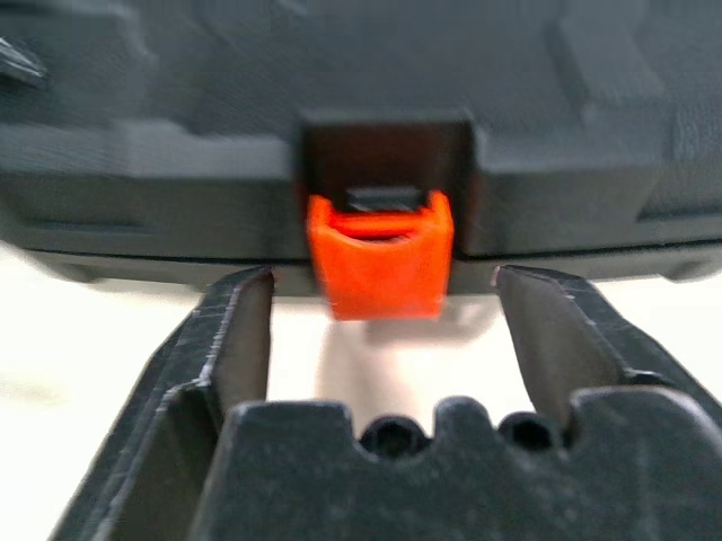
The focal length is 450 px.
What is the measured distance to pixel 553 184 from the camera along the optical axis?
0.089m

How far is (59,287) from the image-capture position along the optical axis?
140 millimetres

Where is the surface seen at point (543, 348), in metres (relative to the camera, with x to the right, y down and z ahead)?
(0.036, 0.016, 0.085)

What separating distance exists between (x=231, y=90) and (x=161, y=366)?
62 millimetres

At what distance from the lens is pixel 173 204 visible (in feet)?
0.313

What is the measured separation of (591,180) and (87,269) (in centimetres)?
13.3

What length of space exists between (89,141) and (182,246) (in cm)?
2.9

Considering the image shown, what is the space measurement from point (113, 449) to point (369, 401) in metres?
0.080

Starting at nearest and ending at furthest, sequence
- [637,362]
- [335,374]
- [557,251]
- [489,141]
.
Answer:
[637,362] → [489,141] → [557,251] → [335,374]

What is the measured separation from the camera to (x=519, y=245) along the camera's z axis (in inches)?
4.13

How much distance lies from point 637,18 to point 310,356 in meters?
0.120

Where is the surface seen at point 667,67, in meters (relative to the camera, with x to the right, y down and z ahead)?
(0.067, -0.043, 0.096)

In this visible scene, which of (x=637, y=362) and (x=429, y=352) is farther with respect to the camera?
(x=429, y=352)

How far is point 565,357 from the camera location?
75 millimetres

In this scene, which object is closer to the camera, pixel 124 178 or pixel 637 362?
pixel 637 362

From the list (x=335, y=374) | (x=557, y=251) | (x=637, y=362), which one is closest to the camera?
(x=637, y=362)

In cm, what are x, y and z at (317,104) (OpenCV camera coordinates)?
(-0.8, -3.4, 9.2)

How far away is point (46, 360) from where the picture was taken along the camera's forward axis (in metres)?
0.128

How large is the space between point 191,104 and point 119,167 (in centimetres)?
2.0

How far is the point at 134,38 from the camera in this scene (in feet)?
0.360

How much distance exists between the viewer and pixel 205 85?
0.098 metres

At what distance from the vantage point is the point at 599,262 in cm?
11.1
